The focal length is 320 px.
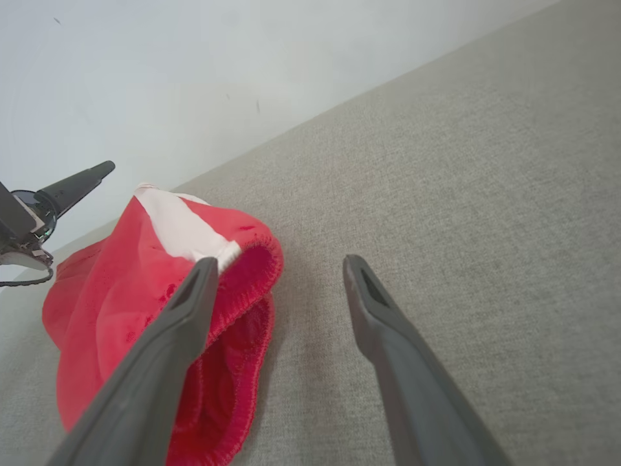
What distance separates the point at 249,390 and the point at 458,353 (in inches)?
3.71

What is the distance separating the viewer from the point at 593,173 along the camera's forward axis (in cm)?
15.2

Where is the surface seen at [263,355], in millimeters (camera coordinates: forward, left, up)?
(154, 24, -62)

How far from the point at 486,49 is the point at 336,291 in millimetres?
259

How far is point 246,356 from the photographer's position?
0.499 ft

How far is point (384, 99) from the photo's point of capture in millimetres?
304

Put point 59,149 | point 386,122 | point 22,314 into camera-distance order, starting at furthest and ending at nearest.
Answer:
point 59,149 > point 22,314 > point 386,122

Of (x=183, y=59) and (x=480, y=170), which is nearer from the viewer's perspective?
(x=480, y=170)

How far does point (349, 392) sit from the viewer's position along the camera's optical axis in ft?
0.433

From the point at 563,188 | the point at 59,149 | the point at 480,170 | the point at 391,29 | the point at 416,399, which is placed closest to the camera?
the point at 416,399

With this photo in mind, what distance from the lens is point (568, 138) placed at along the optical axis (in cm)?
17.2

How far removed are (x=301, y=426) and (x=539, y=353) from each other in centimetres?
9.7

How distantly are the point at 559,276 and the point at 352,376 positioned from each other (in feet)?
0.305

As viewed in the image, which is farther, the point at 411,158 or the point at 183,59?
the point at 183,59

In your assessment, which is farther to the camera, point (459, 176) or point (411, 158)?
point (411, 158)

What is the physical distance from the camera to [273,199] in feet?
0.849

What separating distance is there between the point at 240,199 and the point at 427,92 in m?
0.182

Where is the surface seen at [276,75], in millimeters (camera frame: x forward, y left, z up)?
(494, 52, 239)

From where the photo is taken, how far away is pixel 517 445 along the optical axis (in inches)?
3.92

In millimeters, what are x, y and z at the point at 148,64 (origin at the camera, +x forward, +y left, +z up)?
(482, 247, 258)

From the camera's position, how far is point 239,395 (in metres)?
0.143

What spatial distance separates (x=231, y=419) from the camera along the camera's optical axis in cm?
13.7

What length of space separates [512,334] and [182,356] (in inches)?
4.68
